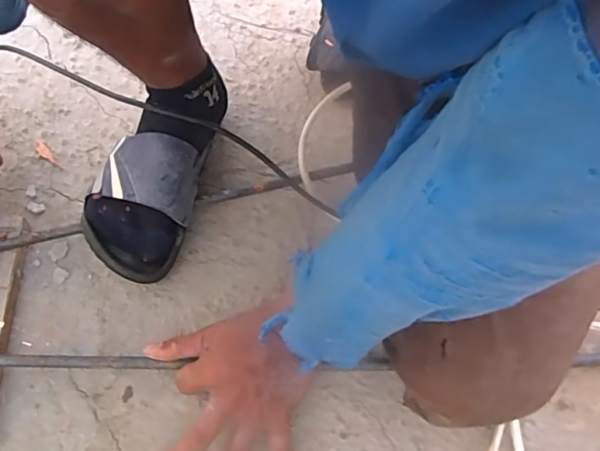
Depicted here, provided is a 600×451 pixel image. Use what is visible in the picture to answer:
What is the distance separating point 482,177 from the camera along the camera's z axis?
0.843 feet

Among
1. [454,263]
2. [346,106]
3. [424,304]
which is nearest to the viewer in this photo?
[454,263]

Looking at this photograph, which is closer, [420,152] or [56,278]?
[420,152]

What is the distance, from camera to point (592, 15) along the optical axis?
0.191 metres

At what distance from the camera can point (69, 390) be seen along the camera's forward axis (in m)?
0.476

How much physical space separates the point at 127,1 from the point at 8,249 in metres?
0.311

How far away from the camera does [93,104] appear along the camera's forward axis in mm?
643

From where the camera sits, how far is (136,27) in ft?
1.203

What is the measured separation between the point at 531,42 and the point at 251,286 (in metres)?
0.392

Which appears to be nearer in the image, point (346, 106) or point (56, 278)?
point (56, 278)

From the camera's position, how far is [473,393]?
0.425 m

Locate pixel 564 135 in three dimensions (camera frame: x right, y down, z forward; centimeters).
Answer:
(9.5, -3.3, 21.9)

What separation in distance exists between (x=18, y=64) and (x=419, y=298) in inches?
24.32

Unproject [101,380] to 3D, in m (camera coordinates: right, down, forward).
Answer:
(-0.194, 0.151, 0.481)

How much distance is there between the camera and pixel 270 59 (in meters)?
0.726

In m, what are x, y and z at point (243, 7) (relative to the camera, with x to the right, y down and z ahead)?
(-0.088, -0.321, 0.771)

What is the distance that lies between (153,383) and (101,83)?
0.402 metres

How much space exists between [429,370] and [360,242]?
0.454 ft

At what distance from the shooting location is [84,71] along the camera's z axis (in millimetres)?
665

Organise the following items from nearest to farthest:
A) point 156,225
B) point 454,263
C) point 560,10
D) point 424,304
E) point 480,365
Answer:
point 560,10
point 454,263
point 424,304
point 480,365
point 156,225

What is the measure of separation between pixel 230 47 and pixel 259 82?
0.249ft

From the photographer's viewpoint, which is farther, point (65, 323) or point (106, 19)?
point (65, 323)

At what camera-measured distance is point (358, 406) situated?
0.516 m
